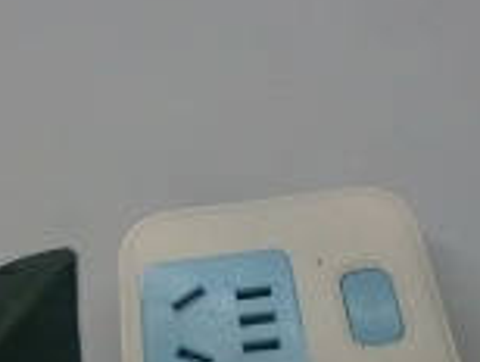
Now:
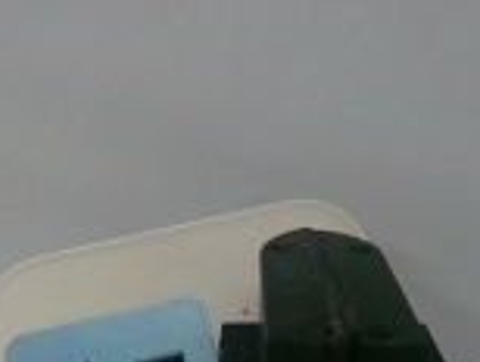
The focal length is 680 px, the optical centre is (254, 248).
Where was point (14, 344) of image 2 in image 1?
[146, 270]
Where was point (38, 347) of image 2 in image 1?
[164, 274]
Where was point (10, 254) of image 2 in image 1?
[133, 220]
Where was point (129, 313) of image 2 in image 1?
[232, 256]
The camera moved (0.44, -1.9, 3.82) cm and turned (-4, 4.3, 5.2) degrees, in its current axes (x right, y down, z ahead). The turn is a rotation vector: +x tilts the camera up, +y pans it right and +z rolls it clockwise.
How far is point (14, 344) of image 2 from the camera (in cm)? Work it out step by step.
Match in image 1: (146, 270)
Lens distortion: small
Corrected for the turn = (146, 270) rotated by (4, -4.3, -5.2) degrees = (93, 235)
Shift in y = 235 - 344 = -109 px
Pixels from centre = 235 - 248 = -13 px
Depth = (focal length * move down - pixels from centre * move ahead) / shift = (680 * (-1.9) - (-13) * 3.82) / (-109) = (-1292 - (-49.66)) / (-109) = -1242.34 / (-109) = 11.4 cm
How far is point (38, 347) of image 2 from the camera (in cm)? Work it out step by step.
Match in image 1: (164, 274)
Lens distortion: small
Corrected for the turn = (164, 274) rotated by (4, -4.3, -5.2) degrees = (112, 237)
Shift in y = 237 - 347 = -110 px
Pixels from centre = 237 - 248 = -11 px
Depth = (focal length * move down - pixels from centre * move ahead) / shift = (680 * (-1.9) - (-11) * 3.82) / (-110) = (-1292 - (-42.02)) / (-110) = -1249.98 / (-110) = 11.4 cm
